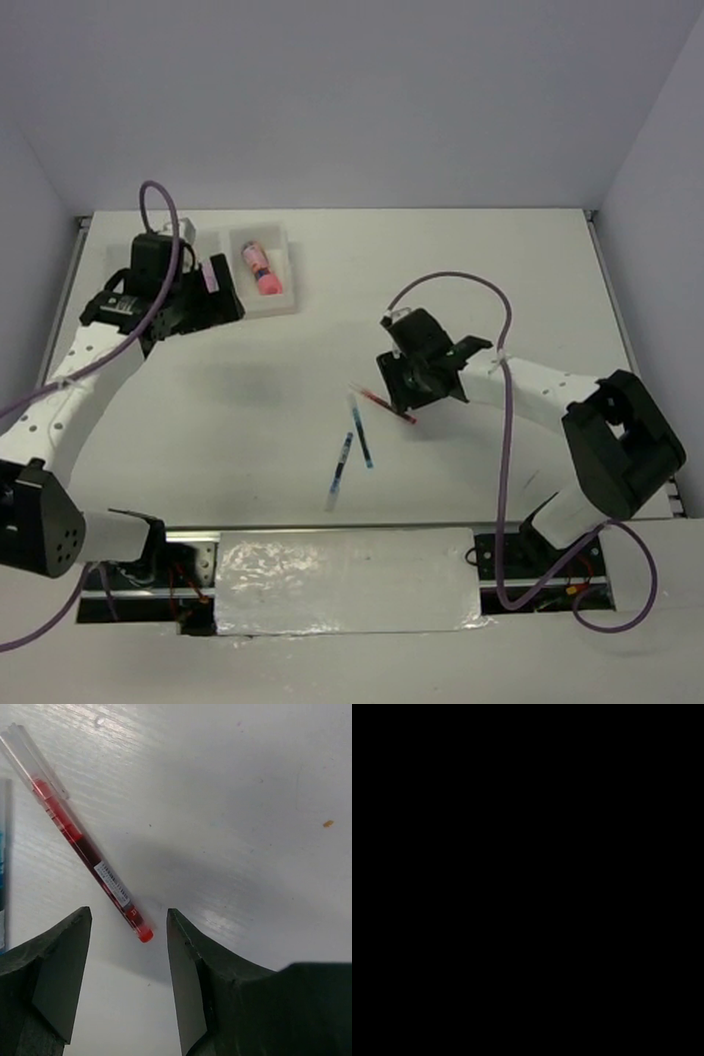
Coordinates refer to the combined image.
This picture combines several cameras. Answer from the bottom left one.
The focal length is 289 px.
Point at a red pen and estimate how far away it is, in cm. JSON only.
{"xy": [81, 847], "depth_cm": 16.1}
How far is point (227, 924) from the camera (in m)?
0.178
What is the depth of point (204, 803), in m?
0.152
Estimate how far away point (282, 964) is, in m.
0.185
